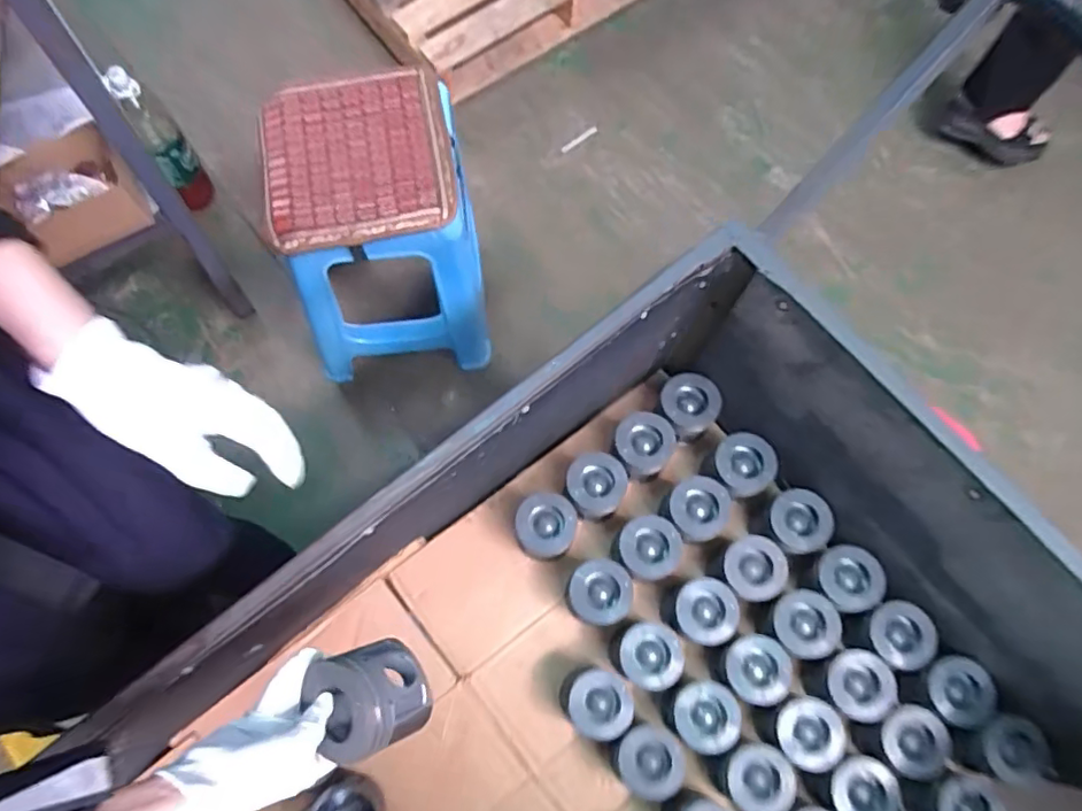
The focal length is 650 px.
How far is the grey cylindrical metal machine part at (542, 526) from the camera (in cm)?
93.3
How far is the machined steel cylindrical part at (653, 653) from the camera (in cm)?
88.5
